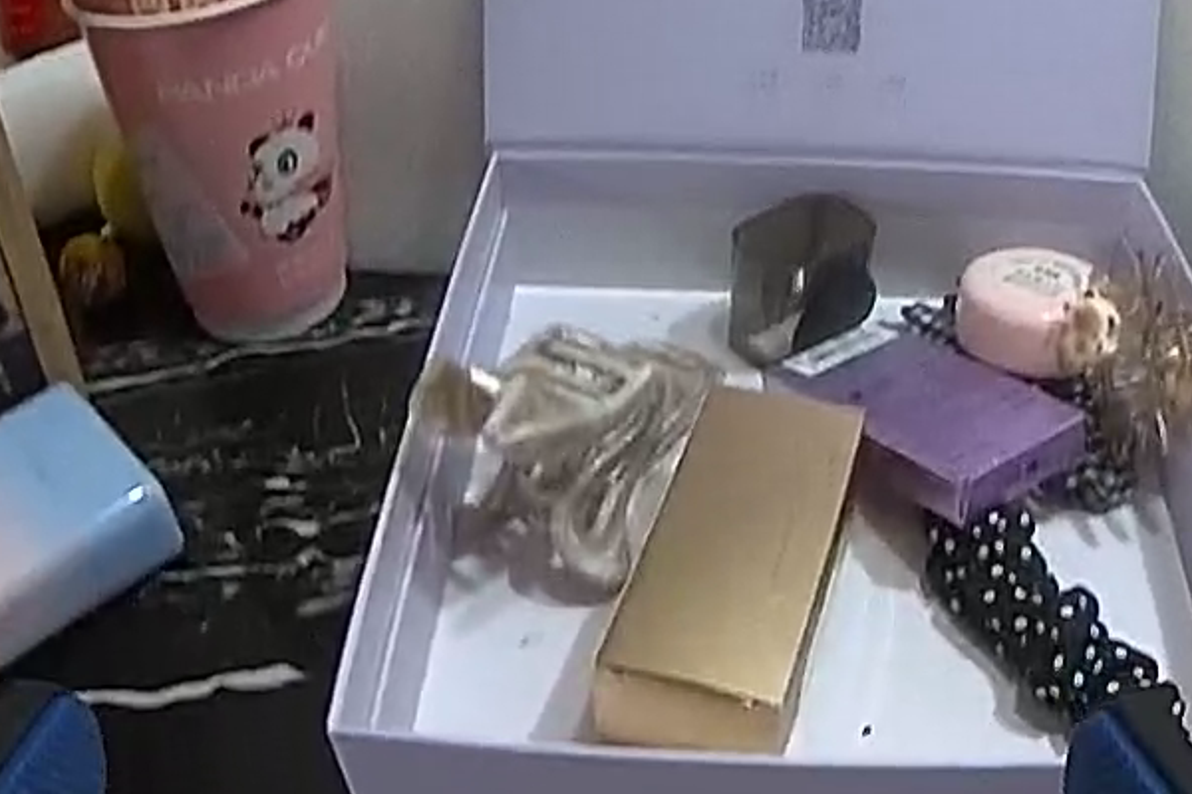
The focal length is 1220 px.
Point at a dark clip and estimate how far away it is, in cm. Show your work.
Position in the image: (803, 268)
Opposite edges: (801, 195), (801, 350)
Apparent size = 350 - 195 = 155 px
Actual size ≈ 5.0 cm
Distance from the camera = focal length · actual size / apparent size = 1220 · 5.0 / 155 = 39.4 cm
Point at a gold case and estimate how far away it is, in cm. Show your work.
Position in the image: (728, 568)
Opposite edges: (640, 553), (823, 600)
Apparent size = √((823 - 640)² + (600 - 553)²) = 189 px
Actual size ≈ 4.5 cm
Distance from the camera = focal length · actual size / apparent size = 1220 · 4.5 / 189 = 29.0 cm
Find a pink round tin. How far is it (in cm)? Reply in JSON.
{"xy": [1018, 300], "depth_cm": 34.5}
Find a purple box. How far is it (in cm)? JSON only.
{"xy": [948, 407], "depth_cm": 33.2}
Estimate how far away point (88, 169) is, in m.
0.459
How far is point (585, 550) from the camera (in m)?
0.316
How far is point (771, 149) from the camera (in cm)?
39.0
